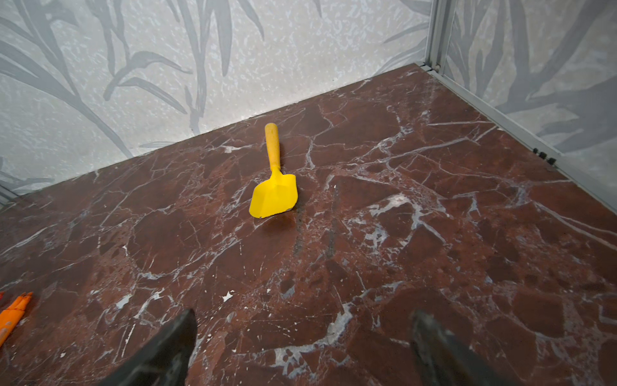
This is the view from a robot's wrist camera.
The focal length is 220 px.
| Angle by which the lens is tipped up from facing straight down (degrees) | 43 |
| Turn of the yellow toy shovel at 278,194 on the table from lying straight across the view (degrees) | 89 |
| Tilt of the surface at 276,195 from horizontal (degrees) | 11 |
